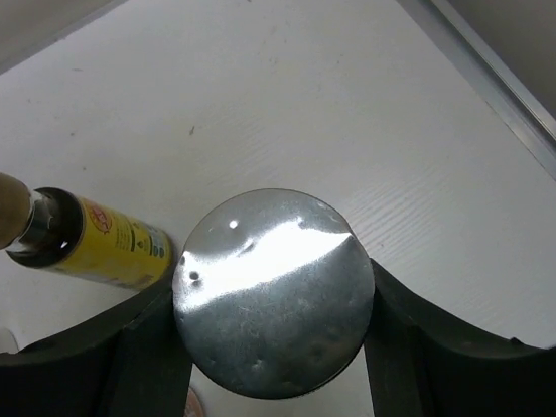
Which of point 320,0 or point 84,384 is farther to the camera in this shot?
point 320,0

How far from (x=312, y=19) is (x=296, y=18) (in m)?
0.013

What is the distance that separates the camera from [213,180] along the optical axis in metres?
0.285

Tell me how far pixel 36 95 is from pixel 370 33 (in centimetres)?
27.1

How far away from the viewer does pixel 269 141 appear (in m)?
0.289

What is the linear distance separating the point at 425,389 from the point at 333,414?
7.60 inches

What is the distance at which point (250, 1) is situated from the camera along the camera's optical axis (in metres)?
0.327

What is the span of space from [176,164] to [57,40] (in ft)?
0.536

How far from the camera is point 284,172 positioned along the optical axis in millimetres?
280

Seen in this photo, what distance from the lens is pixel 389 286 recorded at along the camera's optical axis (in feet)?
0.356

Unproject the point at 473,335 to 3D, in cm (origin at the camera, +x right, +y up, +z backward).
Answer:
(3.7, -2.4, -7.3)

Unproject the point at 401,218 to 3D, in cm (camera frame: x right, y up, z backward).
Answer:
(8.3, -0.6, -26.2)

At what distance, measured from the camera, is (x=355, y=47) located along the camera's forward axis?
303 millimetres

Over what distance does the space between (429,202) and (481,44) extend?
0.137 meters

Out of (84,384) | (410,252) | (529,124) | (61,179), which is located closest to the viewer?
(84,384)

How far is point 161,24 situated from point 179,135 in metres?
0.105

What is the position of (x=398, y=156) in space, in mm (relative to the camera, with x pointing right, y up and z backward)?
(84, 36, -274)

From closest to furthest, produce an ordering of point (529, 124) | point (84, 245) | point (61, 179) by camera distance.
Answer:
1. point (84, 245)
2. point (529, 124)
3. point (61, 179)

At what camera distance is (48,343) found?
7.6 cm

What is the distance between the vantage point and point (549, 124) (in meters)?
0.274

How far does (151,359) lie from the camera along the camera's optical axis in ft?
0.296

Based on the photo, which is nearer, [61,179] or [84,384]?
[84,384]
